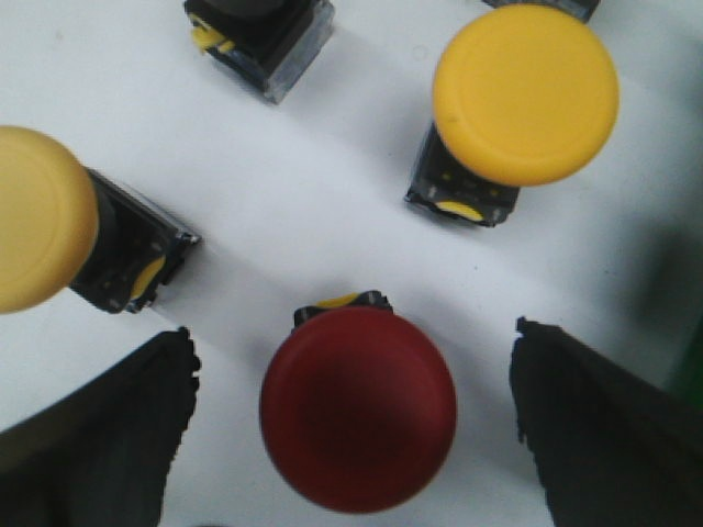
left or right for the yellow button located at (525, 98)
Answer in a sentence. The lateral correction needed for the yellow button located at (525, 98) is to the right.
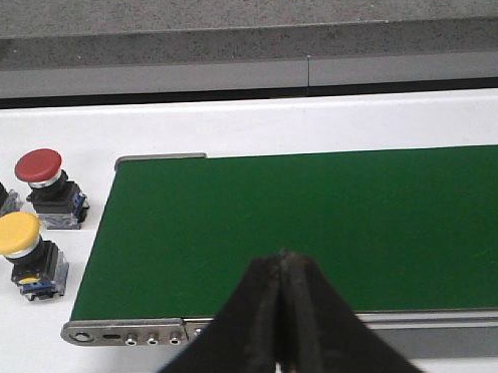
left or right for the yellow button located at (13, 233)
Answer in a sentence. The lateral correction needed for the yellow button located at (13, 233) is to the left.
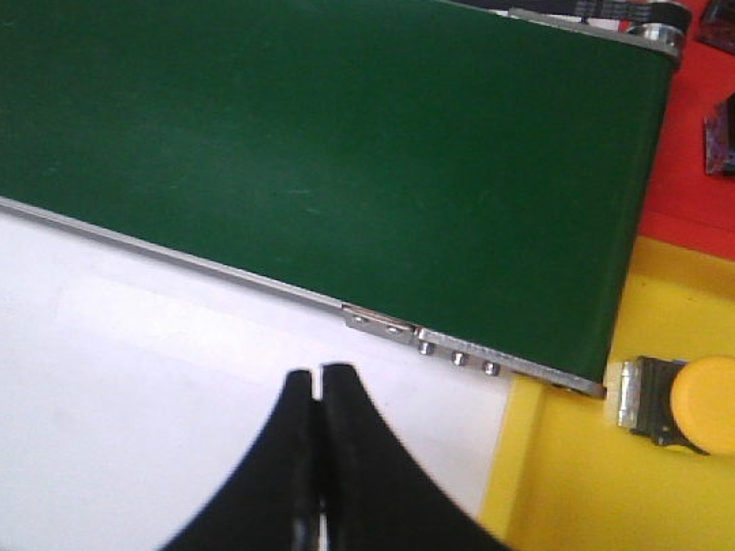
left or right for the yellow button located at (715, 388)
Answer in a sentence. The lateral correction needed for the yellow button located at (715, 388) is to the right.
